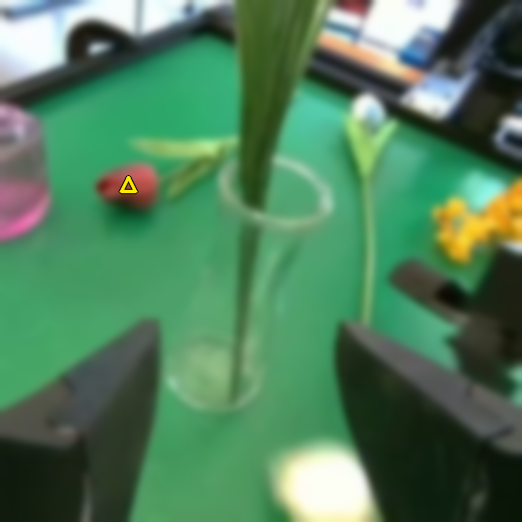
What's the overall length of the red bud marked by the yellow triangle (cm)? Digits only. 5
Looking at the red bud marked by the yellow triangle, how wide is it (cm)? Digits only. 3
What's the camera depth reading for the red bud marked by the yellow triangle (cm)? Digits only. 36
